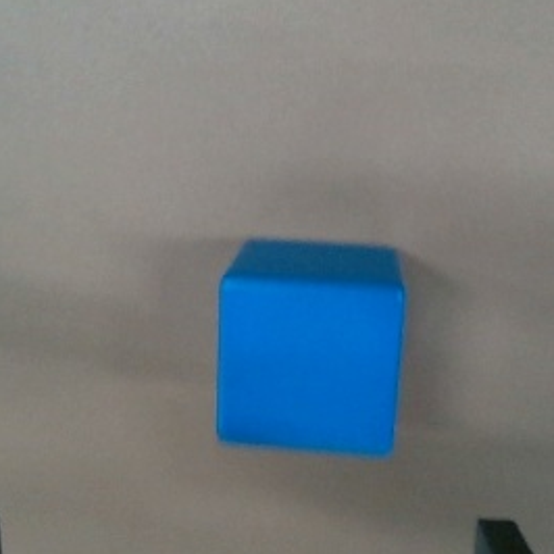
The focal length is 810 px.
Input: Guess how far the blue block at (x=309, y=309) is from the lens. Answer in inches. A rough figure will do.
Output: about 9 inches
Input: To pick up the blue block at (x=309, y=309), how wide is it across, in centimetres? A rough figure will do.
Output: about 5 centimetres
